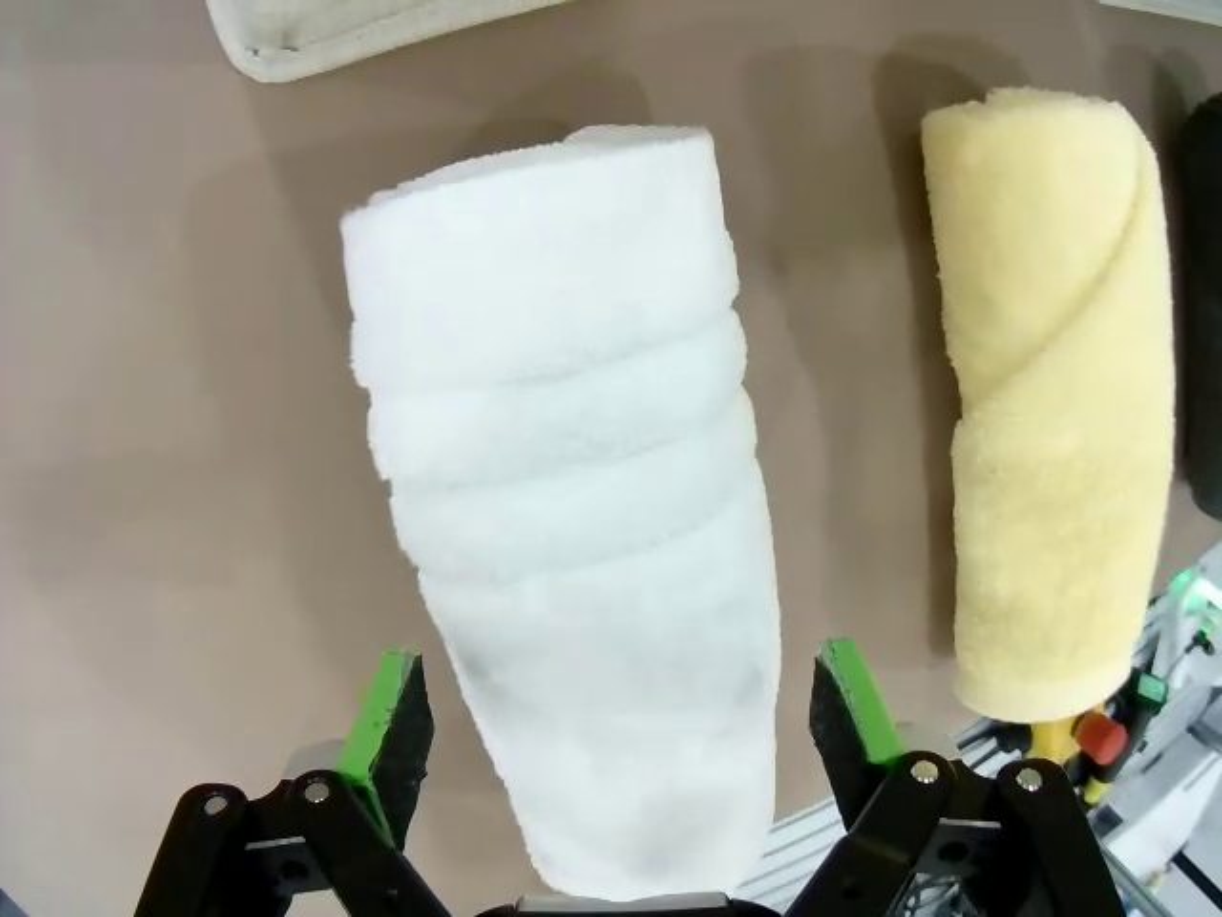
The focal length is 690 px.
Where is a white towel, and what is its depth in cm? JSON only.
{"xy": [575, 480], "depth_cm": 13.1}
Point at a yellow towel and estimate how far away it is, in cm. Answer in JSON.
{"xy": [1060, 383], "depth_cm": 16.7}
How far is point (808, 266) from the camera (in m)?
0.201
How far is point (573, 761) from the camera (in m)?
0.154
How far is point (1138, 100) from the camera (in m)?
0.211
